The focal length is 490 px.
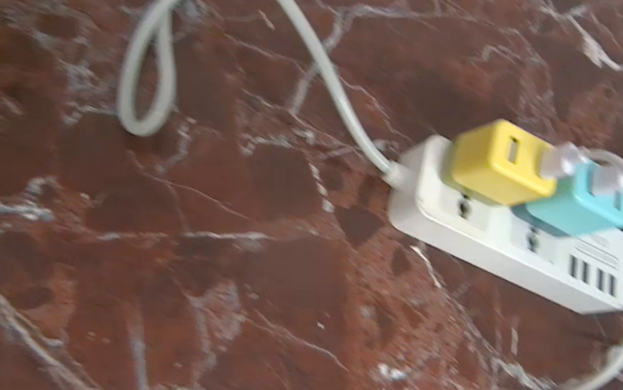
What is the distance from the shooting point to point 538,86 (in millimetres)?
366

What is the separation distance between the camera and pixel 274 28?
11.67 inches

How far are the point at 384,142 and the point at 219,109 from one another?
0.103 m

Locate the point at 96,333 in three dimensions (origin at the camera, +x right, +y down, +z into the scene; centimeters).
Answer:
(-9.7, 5.9, 22.4)

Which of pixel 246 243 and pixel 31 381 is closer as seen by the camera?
pixel 31 381

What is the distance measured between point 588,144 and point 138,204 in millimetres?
324

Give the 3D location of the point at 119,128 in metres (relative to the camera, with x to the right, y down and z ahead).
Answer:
(-0.098, -0.032, 0.249)

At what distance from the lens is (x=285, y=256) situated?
26.5cm

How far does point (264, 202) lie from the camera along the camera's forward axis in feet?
0.878

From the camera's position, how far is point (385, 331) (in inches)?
10.85

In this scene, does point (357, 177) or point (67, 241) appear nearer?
point (67, 241)

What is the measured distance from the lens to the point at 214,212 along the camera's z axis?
10.11 inches

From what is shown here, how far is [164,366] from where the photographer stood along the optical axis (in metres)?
0.231

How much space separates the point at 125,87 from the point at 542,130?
11.19 inches

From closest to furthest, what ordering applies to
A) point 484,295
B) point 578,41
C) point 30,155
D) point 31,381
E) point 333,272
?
point 31,381 < point 30,155 < point 333,272 < point 484,295 < point 578,41

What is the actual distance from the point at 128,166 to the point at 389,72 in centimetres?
17.2

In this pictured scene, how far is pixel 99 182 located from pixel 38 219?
0.100ft

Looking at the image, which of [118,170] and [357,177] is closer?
[118,170]

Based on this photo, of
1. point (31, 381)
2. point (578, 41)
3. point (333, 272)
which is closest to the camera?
point (31, 381)

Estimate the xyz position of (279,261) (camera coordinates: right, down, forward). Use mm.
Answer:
(-17, 33, 263)

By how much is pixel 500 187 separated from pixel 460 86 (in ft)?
0.358

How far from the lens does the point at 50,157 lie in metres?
0.234

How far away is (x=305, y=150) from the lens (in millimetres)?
284
